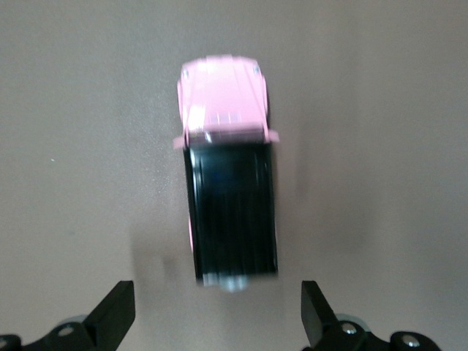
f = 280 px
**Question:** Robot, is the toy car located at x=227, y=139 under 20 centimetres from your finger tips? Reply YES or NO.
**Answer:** YES

